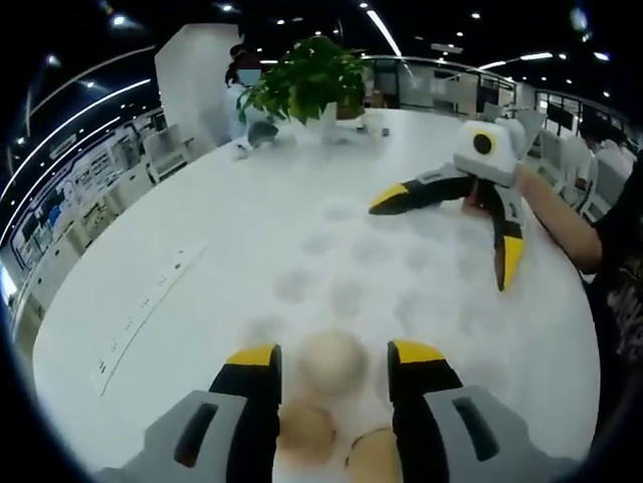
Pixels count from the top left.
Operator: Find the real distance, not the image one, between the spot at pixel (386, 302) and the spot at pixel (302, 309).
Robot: The distance is about 64 millimetres.
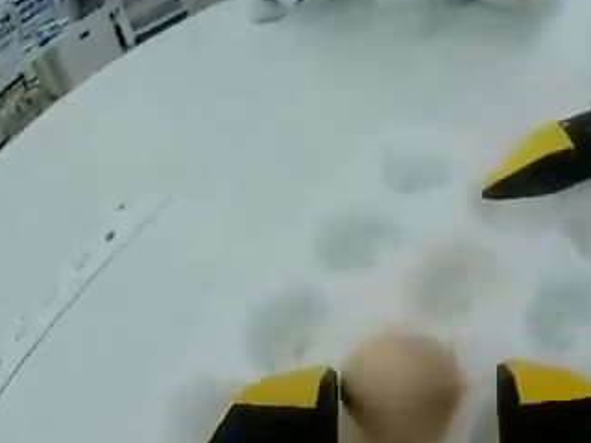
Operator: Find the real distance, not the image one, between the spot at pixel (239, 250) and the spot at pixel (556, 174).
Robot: The distance is about 182 millimetres.
